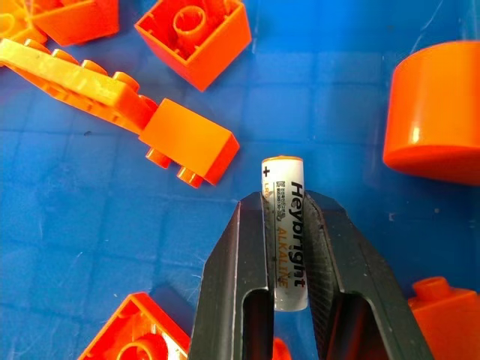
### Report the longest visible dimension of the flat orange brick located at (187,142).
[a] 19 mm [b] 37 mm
b

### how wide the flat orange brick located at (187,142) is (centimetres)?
2.1 cm

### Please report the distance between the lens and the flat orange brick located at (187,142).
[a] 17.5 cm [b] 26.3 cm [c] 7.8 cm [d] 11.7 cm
d

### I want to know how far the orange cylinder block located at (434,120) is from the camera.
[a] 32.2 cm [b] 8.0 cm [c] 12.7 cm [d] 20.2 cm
b

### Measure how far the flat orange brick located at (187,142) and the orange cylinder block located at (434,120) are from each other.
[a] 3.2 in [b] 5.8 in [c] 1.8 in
a

